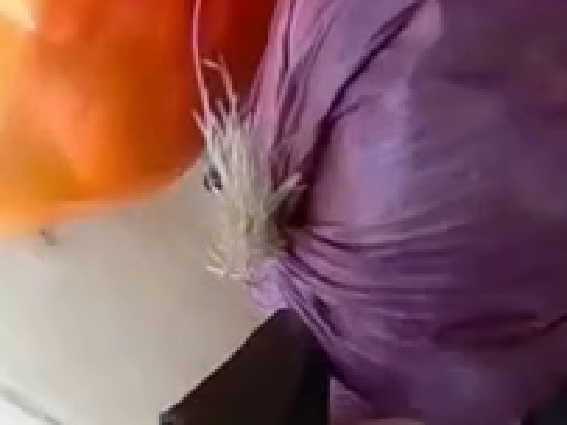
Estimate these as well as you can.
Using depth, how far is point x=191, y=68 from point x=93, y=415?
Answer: 9.1 cm.
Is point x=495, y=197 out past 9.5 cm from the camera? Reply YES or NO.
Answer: NO.
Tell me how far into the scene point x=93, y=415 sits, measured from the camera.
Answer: 18.1 cm.
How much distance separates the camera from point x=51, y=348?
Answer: 17.8 cm.
